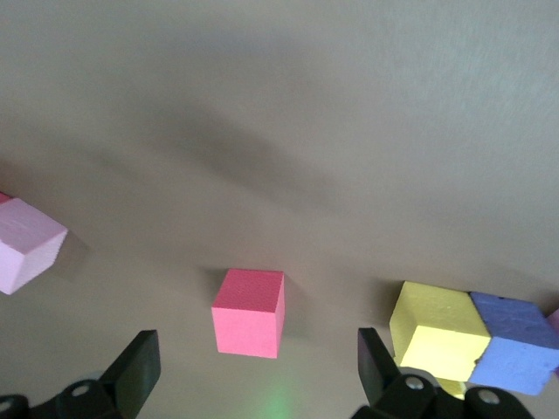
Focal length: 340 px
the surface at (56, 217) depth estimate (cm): 36.3
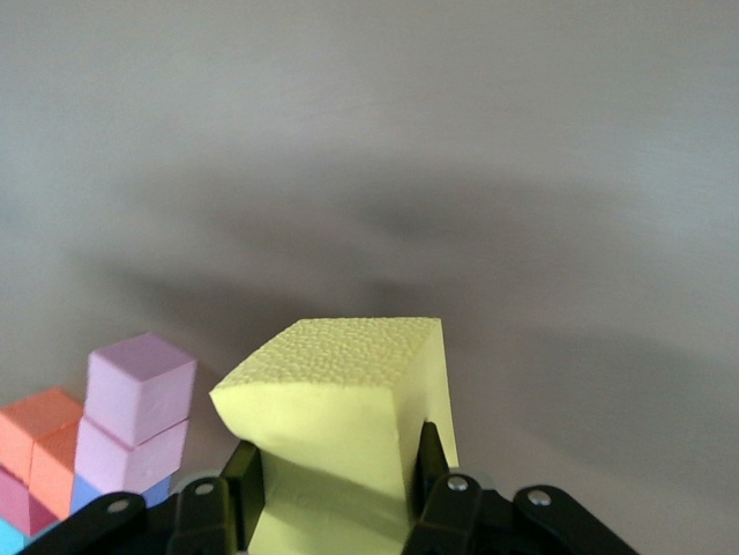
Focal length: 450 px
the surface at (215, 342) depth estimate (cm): 38.5
